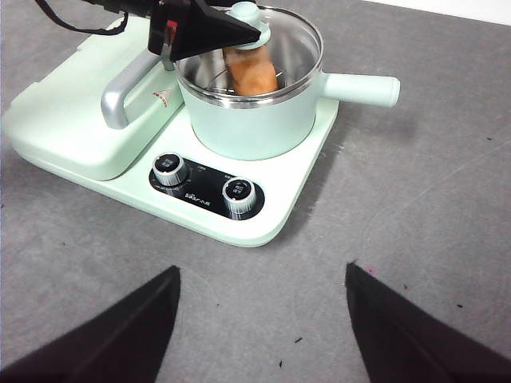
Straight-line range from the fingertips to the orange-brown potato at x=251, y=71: 0.298 m.
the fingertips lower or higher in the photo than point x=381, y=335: Higher.
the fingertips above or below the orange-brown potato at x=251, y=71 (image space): Below.
